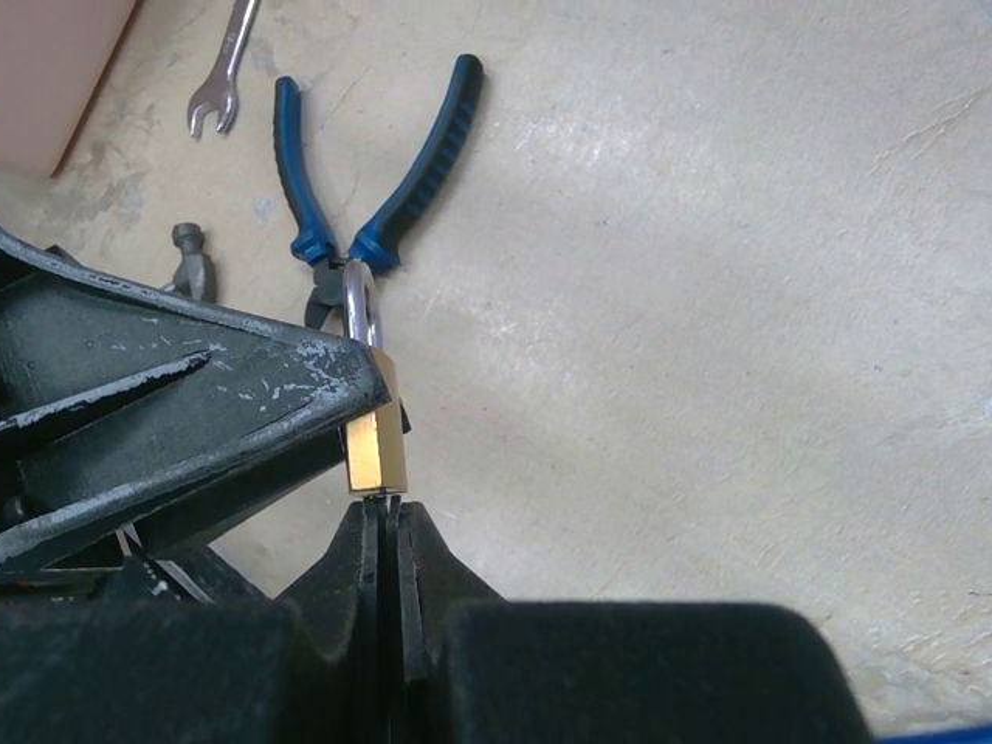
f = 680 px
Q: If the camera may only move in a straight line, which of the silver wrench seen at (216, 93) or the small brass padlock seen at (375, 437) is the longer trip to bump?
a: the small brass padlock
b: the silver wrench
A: b
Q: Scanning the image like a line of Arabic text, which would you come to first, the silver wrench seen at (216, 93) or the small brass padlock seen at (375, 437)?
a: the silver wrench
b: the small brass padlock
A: b
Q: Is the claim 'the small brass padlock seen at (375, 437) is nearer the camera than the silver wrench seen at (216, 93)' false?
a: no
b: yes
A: a
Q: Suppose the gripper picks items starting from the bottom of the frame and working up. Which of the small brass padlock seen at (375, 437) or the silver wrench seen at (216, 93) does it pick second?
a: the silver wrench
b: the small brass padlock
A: a
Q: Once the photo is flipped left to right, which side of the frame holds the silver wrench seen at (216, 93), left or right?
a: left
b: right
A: b
